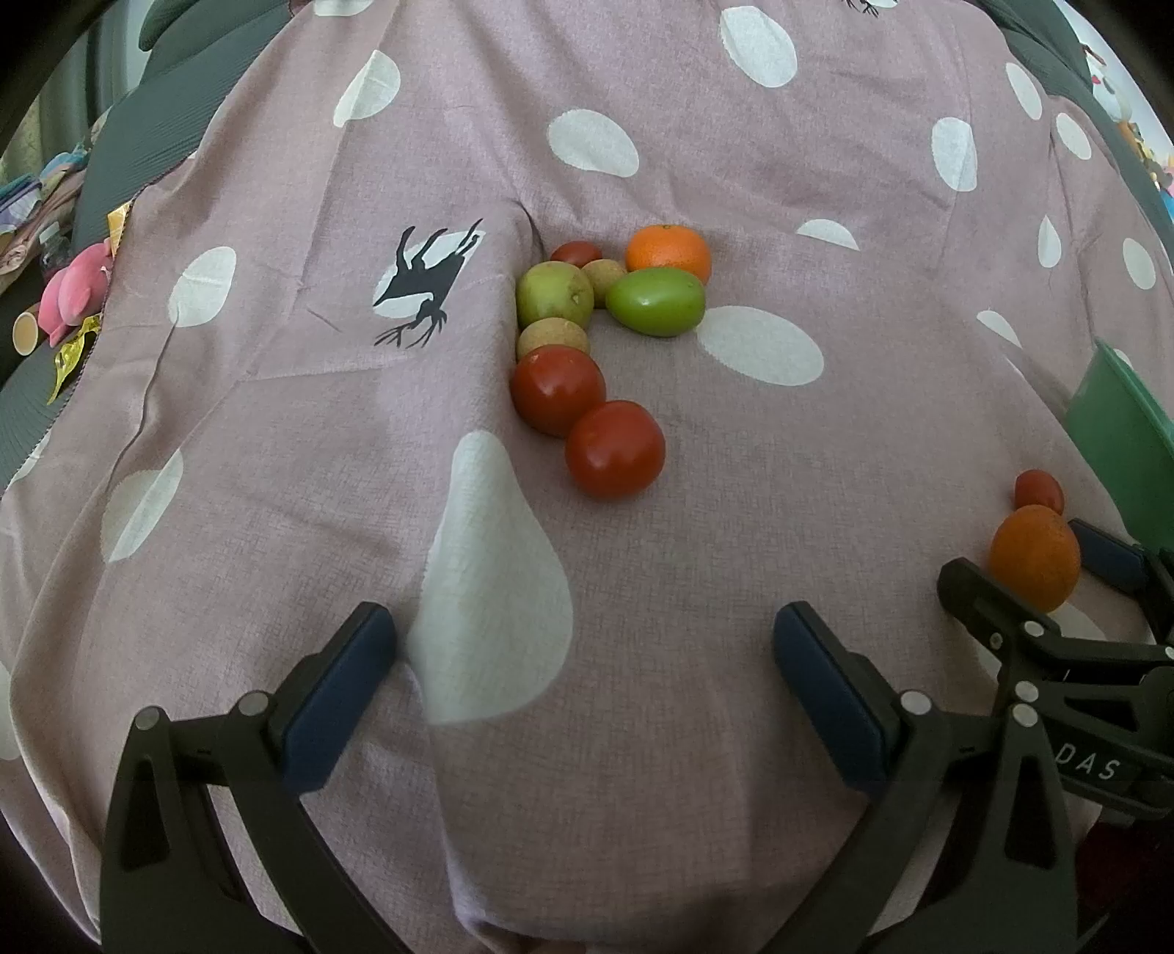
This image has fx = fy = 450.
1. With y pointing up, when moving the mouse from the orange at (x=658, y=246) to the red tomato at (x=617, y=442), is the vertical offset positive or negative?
negative
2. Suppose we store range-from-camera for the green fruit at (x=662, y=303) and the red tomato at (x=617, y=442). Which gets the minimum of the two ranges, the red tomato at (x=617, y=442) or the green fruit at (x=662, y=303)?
the red tomato
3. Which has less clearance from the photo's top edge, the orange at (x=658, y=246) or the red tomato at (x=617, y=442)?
the orange
